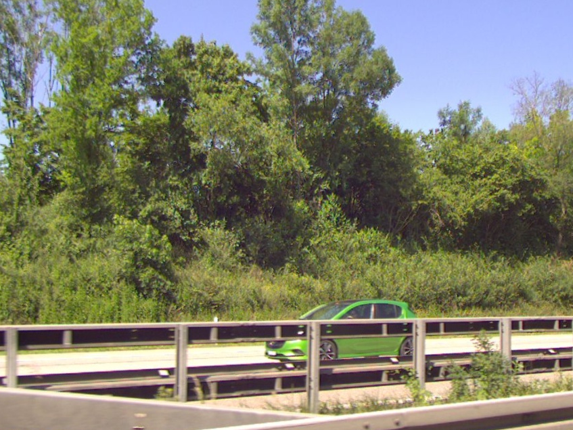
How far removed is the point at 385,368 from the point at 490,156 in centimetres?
3828

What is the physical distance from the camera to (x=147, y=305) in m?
26.1

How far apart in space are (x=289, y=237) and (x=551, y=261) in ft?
62.4

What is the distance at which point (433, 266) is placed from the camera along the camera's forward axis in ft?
117

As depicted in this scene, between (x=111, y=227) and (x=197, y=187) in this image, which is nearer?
(x=111, y=227)

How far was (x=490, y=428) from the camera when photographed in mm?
4076

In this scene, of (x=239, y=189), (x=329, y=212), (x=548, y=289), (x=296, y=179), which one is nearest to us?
(x=239, y=189)

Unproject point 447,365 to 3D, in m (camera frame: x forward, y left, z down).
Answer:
(7.06, -1.72, 1.55)

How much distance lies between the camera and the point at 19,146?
3263 cm

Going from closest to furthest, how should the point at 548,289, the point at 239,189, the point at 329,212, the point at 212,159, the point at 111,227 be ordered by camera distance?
the point at 111,227 < the point at 212,159 < the point at 239,189 < the point at 329,212 < the point at 548,289

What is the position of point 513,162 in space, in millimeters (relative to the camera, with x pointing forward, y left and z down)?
(41433, -13926, -3006)

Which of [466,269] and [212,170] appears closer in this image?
[212,170]

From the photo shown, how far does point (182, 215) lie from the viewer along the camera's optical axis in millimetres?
31537

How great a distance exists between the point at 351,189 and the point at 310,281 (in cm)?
1266

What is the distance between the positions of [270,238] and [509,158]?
17032 millimetres

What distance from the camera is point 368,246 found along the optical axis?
36.2 meters

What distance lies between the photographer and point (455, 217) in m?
40.1

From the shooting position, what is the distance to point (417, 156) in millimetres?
40285

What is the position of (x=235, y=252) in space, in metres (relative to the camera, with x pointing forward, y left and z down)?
(32.72, 2.53, 1.79)

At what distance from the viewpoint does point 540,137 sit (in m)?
46.2

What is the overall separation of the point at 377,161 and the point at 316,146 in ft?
18.2

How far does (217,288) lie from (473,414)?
25232mm

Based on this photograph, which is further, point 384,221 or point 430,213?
point 430,213
